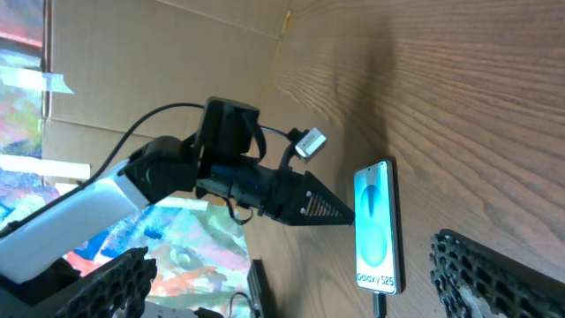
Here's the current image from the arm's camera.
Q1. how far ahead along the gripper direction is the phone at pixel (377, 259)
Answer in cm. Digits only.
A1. 17.0

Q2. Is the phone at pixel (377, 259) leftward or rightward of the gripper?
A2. right

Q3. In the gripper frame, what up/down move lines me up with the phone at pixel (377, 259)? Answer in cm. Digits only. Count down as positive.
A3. 16.3

